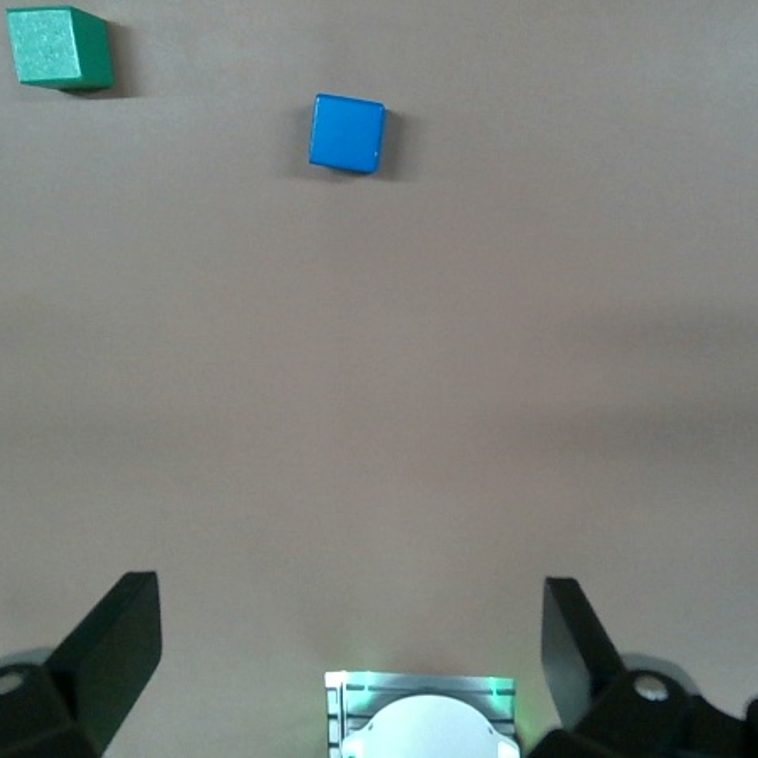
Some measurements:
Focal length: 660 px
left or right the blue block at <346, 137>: Left.
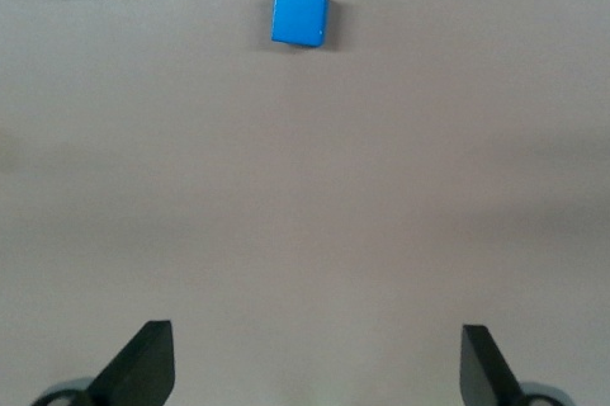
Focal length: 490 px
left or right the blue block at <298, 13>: Left.
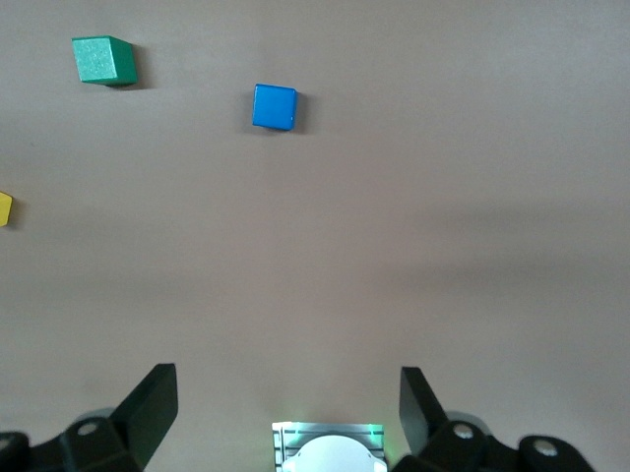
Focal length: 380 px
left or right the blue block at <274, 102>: Left.
